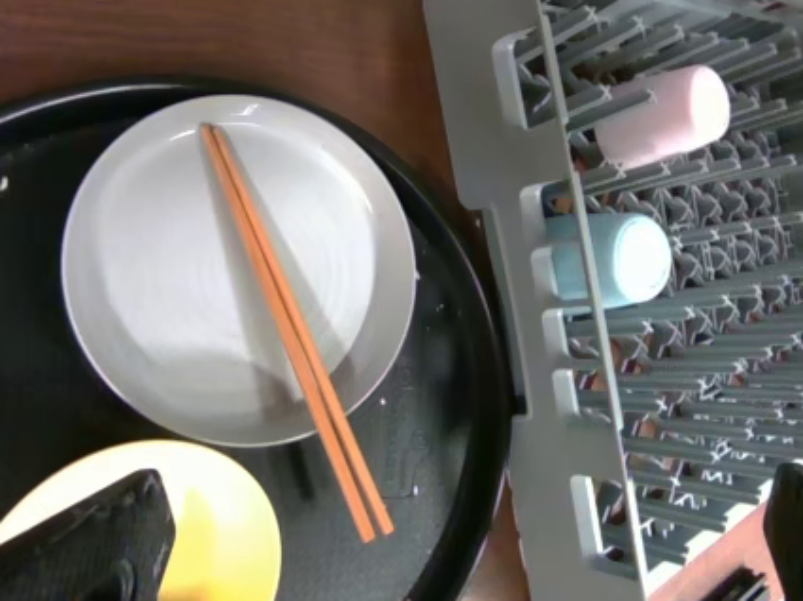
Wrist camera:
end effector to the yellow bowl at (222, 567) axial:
13.7 centimeters
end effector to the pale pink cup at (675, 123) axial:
39.2 centimeters
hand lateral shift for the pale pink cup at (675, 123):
right by 15.0 centimeters
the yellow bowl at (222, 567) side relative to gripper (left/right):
left
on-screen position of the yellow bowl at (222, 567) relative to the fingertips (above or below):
below
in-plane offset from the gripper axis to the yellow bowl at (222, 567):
left by 12.4 centimeters, down by 18.6 centimeters
